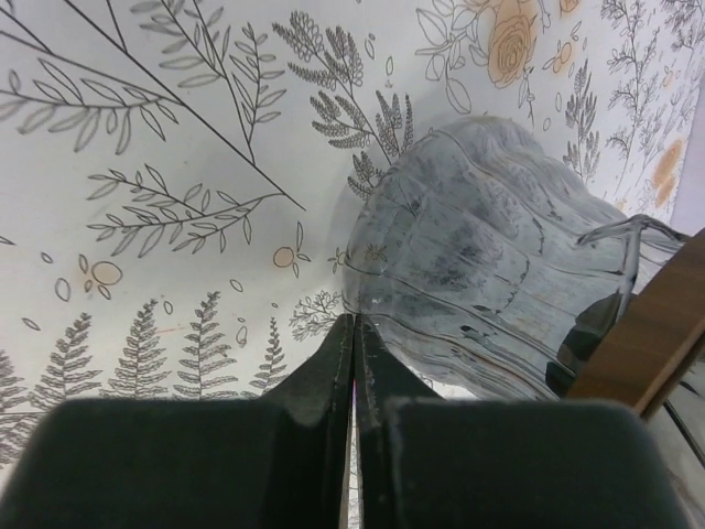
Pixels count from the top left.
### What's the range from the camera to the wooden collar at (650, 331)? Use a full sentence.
From where the picture was taken, the wooden collar at (650, 331) is about 8.9 cm away.

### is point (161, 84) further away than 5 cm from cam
yep

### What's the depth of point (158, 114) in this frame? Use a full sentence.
Point (158, 114) has a depth from the camera of 10.7 cm.

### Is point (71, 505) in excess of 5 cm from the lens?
nope

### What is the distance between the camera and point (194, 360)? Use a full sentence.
The photo places point (194, 360) at a depth of 15.1 cm.

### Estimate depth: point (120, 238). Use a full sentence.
The camera's distance to point (120, 238) comes out to 11.6 cm.

